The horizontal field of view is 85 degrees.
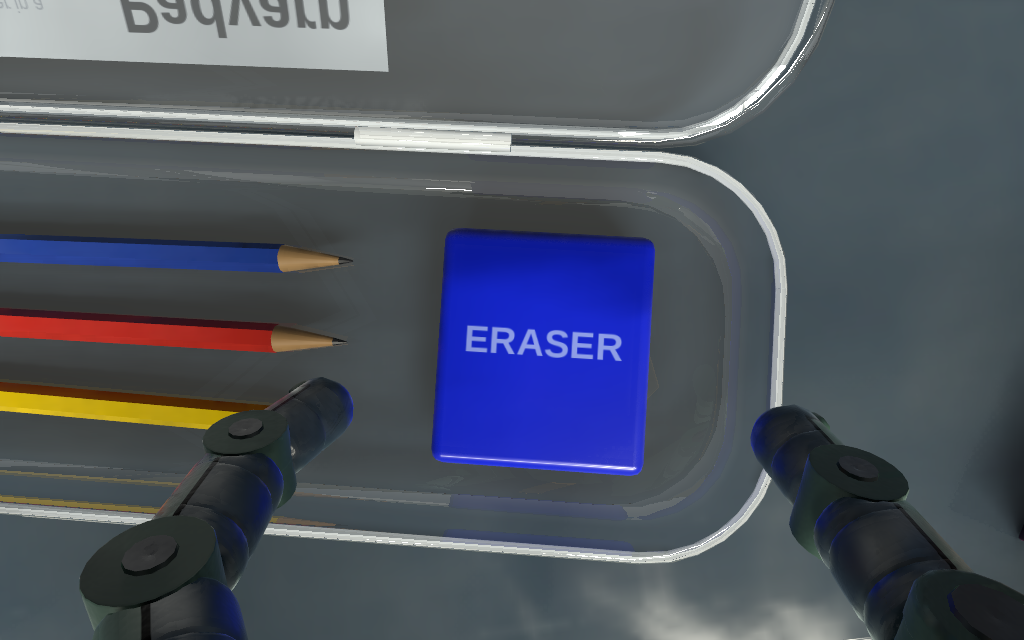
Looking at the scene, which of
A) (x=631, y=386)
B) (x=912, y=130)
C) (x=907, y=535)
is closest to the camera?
(x=907, y=535)

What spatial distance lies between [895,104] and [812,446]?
0.394 ft

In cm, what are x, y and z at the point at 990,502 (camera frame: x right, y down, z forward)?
(12.4, 4.7, 14.4)

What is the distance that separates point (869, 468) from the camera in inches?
2.80

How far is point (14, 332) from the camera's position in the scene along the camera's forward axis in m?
0.147

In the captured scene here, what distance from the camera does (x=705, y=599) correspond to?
14.7cm

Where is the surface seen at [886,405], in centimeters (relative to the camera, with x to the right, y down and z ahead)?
(9.8, 2.2, 14.6)

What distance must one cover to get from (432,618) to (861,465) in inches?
4.70

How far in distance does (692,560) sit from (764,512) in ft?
0.075

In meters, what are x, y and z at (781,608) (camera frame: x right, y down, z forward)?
(0.071, 0.076, 0.146)

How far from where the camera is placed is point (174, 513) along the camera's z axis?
0.061m

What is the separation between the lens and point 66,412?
145 mm

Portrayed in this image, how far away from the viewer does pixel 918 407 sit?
0.478 ft

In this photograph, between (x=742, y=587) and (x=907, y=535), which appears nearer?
(x=907, y=535)

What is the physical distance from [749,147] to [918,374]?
0.244 feet

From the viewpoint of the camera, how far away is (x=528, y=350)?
5.07 inches

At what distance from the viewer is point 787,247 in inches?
5.85

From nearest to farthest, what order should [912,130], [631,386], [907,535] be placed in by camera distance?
[907,535], [631,386], [912,130]

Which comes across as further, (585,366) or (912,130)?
(912,130)

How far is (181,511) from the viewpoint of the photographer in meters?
0.061

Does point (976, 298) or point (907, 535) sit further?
point (976, 298)

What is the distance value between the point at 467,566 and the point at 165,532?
0.105 meters

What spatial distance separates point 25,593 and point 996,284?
0.907 feet
